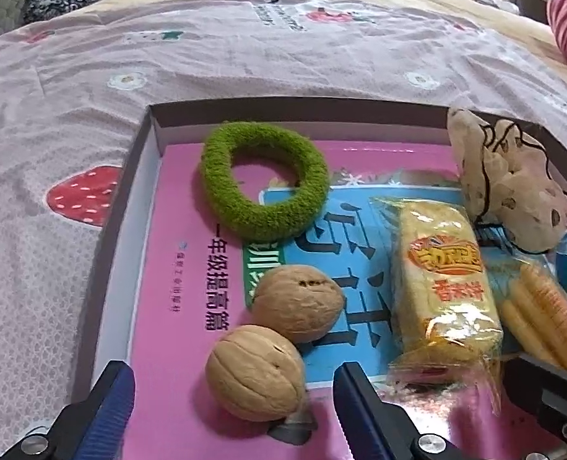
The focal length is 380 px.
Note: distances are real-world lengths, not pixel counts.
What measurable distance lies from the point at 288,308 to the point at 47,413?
4.18 inches

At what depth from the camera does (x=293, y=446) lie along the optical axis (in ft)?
0.394

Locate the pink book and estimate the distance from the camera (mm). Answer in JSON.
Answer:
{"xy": [182, 439], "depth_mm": 118}

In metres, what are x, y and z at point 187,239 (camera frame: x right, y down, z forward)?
(-0.048, 0.004, 0.186)

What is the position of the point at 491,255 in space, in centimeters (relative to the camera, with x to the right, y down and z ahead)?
(11.7, 1.1, 19.2)

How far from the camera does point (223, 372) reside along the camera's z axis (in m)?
0.114

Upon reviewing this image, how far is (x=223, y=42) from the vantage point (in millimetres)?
381

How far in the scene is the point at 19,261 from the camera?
16.9cm

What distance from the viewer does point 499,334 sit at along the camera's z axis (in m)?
0.127

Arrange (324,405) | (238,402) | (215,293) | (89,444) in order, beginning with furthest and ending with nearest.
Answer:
(215,293) > (324,405) > (238,402) > (89,444)

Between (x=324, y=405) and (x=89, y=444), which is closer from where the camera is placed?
(x=89, y=444)

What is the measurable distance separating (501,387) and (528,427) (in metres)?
0.023

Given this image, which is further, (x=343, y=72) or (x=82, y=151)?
(x=343, y=72)

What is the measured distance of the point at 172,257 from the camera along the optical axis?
0.176 m

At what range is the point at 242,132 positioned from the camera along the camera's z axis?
0.217 meters

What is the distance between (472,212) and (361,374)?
127 millimetres

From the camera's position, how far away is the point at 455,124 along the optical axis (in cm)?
17.8

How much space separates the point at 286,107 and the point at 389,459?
8.39 inches
